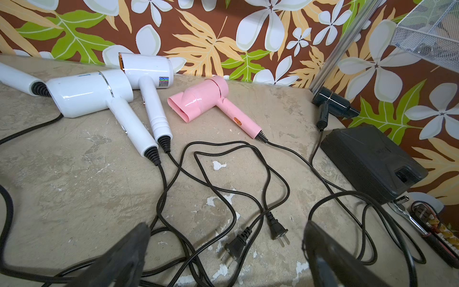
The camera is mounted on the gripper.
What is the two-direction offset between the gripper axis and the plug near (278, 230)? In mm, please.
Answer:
right: 84, down: 158
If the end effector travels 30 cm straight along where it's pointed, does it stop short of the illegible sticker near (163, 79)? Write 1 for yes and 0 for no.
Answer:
1
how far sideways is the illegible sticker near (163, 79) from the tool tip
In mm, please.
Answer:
left: 161
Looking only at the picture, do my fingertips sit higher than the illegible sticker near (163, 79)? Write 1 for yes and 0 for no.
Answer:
0
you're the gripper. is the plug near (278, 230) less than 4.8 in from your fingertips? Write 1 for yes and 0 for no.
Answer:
0
